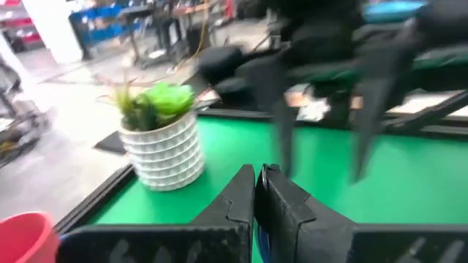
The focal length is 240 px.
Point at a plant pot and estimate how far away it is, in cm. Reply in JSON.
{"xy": [163, 149], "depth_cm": 37.5}
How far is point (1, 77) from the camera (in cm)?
248.4
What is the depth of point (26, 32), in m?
4.792
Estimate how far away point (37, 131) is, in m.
2.683
